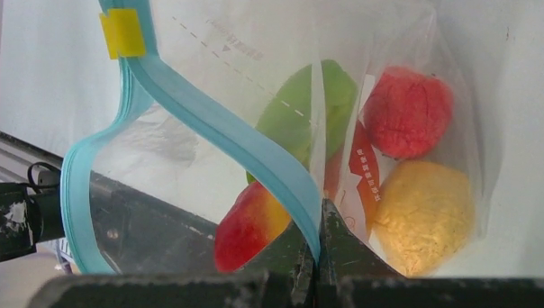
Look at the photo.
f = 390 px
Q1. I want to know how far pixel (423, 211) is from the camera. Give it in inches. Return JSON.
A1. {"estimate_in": 10}

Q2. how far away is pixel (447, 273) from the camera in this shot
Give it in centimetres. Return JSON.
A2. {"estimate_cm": 30}

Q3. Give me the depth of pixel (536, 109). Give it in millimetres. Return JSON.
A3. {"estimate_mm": 259}

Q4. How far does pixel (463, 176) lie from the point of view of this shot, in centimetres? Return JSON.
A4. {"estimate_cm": 27}

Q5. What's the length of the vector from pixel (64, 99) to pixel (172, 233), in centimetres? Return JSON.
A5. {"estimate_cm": 27}

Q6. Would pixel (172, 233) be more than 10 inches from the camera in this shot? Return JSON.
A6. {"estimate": true}

